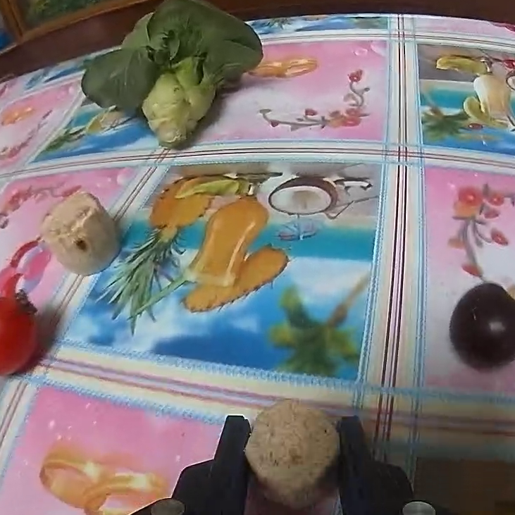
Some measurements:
Question: If the image were flipped vertically, which would be further left, the dark grape near 490,336 or the bok choy?
A) the dark grape
B) the bok choy
Answer: B) the bok choy

Question: In a horizontally mirrored copy of this shot, the beige cylinder near 78,235 sits on which side of the round beige ball, right or left?
A) right
B) left
Answer: A) right

Question: Which side of the beige cylinder near 78,235, left or right in the image, would need padding to protect it from a sideways knock against the bok choy?
A) right
B) left
Answer: A) right

Question: Suppose a person claims the bok choy is farther from the lens than the round beige ball. Is that person wrong or right?
A) right
B) wrong
Answer: A) right

Question: If the robot was trying to centre the red tomato near 6,336, did its aim overshoot to the left?
A) yes
B) no
Answer: B) no

Question: If the camera focused exactly on the bok choy, would the round beige ball be blurred because it lies behind the focus or in front of the focus?
A) behind the focus
B) in front of the focus
Answer: B) in front of the focus

